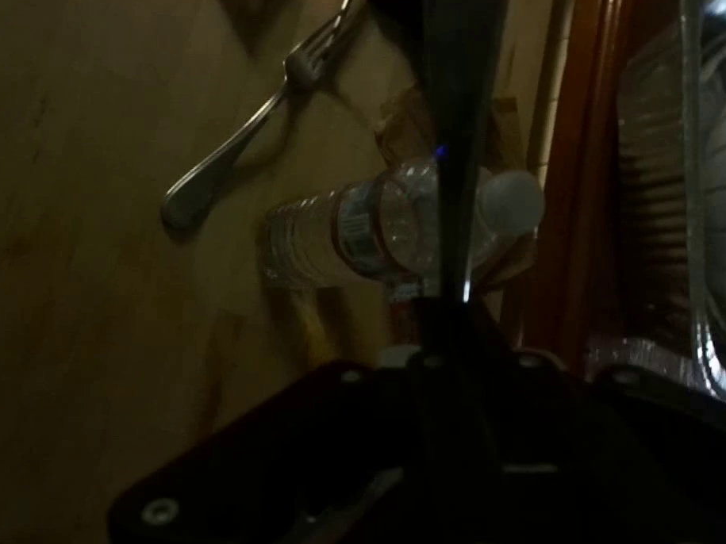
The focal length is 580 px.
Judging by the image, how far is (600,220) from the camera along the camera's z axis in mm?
404

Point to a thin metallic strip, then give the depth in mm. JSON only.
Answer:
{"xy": [460, 148], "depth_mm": 146}

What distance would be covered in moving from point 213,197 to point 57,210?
3.76 inches

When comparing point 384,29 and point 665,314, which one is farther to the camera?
point 384,29

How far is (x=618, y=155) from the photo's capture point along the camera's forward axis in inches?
16.10

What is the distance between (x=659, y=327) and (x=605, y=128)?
0.457ft

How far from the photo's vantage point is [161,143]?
0.360 meters

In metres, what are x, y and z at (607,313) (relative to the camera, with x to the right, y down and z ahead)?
(0.166, 0.029, 0.404)

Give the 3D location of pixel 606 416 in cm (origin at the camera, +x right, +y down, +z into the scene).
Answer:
(4.2, 2.5, 10.2)

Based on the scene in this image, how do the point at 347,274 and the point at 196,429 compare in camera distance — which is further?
the point at 196,429

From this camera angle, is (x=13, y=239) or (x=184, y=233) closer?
(x=13, y=239)

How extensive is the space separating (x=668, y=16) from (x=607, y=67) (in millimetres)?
56

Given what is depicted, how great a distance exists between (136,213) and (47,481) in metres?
0.159

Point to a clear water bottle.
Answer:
(336, 231)

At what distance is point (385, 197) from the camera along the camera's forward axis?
0.289 metres

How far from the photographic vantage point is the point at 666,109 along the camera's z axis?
14.26 inches

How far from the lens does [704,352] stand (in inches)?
13.55

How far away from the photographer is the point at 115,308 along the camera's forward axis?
33.7 centimetres

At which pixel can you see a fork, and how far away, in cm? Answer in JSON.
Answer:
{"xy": [305, 67], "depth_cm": 42.6}

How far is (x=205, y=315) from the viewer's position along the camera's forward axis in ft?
1.223
